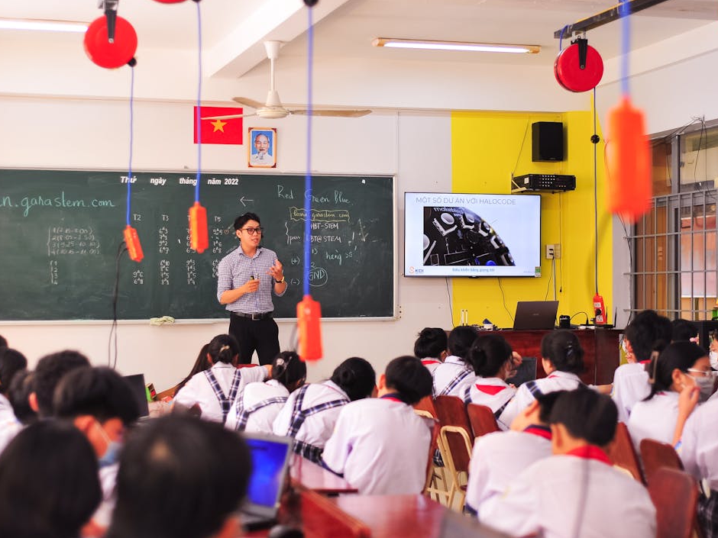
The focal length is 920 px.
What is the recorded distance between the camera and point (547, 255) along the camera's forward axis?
8.47 meters

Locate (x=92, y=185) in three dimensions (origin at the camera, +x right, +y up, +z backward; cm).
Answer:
(-224, 70, -780)

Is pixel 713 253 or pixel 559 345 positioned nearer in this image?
pixel 559 345

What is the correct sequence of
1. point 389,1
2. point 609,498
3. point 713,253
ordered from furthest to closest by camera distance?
point 713,253
point 389,1
point 609,498

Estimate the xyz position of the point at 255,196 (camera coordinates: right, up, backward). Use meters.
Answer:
(-0.90, 0.63, -8.07)

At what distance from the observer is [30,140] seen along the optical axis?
771cm

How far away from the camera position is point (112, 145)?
25.7 ft

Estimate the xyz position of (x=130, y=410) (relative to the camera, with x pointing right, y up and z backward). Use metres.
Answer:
(-0.63, -0.39, -2.56)

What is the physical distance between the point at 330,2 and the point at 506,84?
2.92 meters

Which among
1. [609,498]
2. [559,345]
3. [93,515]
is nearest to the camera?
[93,515]

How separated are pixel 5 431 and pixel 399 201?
571cm

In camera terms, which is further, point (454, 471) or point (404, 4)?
point (404, 4)

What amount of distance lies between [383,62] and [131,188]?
2.46 metres

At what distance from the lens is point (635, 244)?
8275 mm

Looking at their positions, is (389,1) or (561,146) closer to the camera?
(389,1)

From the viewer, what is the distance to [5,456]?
160 cm

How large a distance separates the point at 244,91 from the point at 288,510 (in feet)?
19.2

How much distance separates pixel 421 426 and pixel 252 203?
15.6 feet

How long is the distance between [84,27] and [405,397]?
4.17 meters

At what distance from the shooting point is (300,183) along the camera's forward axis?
322 inches

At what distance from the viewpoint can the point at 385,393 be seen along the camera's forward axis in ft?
12.1

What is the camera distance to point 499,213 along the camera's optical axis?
8.35 meters

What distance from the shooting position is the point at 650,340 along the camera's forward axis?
496 cm
